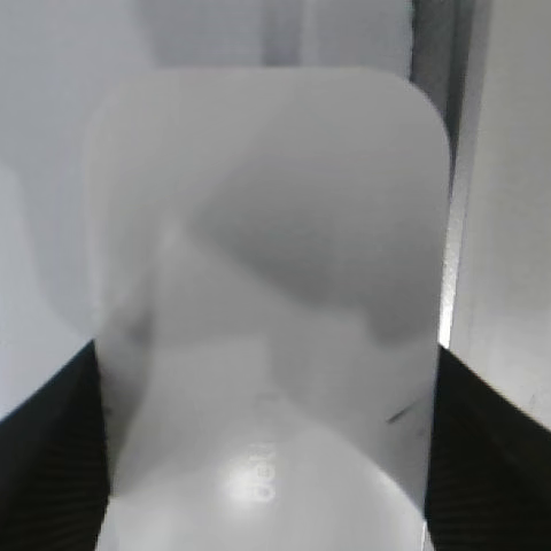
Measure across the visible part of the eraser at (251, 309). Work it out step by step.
True size ≈ 5.9 cm
Endpoints: (98, 309), (437, 309)
Size in the image = 437 − 98 = 339 px
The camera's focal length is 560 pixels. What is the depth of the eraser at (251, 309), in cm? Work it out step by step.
Depth = focal length × true size ÷ size in the image = 560 × 5.9 ÷ 339 = 9.7 cm
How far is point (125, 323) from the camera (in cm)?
10.0
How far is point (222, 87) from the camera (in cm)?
9.1
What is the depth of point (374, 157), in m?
0.092
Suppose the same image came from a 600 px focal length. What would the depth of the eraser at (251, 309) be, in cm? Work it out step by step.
Depth = focal length × true size ÷ size in the image = 600 × 5.9 ÷ 339 = 10.4 cm
